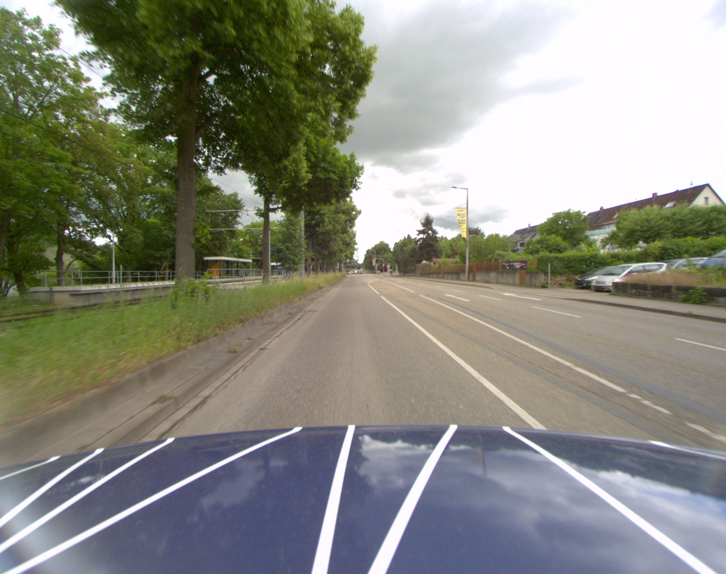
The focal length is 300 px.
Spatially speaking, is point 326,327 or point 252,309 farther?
point 326,327

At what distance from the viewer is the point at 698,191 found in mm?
44546

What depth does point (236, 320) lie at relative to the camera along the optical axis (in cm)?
671

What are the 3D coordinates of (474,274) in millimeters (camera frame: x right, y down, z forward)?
(12751, -1517, 35233)

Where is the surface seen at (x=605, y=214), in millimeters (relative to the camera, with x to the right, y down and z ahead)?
(47201, -14330, 60257)

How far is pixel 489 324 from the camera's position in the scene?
8975mm

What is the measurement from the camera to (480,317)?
34.1 feet

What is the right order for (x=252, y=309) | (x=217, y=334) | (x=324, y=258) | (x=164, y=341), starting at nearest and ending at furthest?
(x=164, y=341) → (x=217, y=334) → (x=252, y=309) → (x=324, y=258)

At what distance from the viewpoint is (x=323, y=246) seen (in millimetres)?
38564

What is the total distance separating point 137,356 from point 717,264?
62.3 feet

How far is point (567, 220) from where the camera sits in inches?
2169

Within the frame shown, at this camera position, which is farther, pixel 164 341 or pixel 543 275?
pixel 543 275

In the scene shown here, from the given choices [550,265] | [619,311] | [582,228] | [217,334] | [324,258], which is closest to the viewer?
[217,334]

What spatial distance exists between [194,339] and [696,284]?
17.1 meters

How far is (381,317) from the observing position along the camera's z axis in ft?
35.9

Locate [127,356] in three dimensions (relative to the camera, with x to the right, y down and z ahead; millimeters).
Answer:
(-2980, 877, 3721)

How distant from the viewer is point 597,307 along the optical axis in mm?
12698

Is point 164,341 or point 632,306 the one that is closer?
point 164,341

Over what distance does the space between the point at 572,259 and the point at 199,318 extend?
2506 centimetres

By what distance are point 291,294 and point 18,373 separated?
33.1 ft

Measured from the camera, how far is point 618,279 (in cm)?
1548

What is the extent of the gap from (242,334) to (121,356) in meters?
3.28

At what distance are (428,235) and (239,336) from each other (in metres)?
62.3
